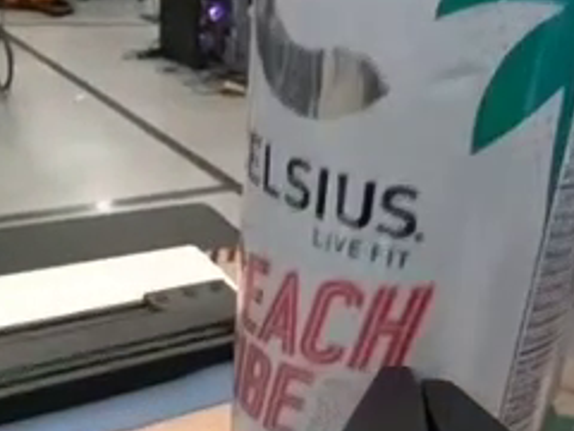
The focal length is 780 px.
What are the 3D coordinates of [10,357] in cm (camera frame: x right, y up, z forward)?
(-16.1, -8.4, 46.3)

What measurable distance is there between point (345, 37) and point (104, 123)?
12.519 feet

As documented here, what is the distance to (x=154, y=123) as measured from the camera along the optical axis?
385.7 cm

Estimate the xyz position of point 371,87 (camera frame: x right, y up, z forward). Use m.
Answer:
(0.011, 0.017, 0.102)

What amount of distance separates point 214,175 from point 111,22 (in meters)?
2.700

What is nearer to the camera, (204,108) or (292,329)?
(292,329)

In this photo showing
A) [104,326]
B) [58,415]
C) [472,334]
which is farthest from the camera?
[104,326]

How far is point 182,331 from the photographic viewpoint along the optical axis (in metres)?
0.499

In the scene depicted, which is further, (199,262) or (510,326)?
(199,262)

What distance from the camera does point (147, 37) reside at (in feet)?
17.561

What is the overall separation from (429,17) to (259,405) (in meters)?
0.066

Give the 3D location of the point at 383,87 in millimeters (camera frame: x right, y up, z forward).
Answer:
(13, 16, 102)

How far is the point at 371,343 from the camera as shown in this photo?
0.114 m

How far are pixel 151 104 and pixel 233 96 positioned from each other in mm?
485

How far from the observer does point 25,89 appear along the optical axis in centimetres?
423.4

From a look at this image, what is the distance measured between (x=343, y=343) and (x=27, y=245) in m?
2.516

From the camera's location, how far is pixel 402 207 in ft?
0.350

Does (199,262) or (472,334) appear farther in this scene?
(199,262)

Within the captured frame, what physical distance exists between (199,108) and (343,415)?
13.480 feet

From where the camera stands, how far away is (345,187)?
0.108m

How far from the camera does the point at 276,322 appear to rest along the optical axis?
119mm

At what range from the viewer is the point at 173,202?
2927mm

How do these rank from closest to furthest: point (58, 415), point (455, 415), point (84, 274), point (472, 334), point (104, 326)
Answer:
1. point (455, 415)
2. point (472, 334)
3. point (58, 415)
4. point (104, 326)
5. point (84, 274)
